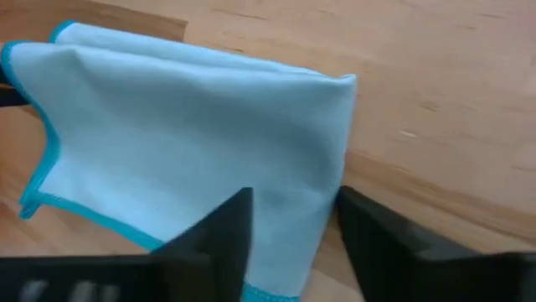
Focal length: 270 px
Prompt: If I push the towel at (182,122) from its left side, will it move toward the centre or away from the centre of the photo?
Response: toward the centre

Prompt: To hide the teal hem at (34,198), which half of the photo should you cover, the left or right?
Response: left

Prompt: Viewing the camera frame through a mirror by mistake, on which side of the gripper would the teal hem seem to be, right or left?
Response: right

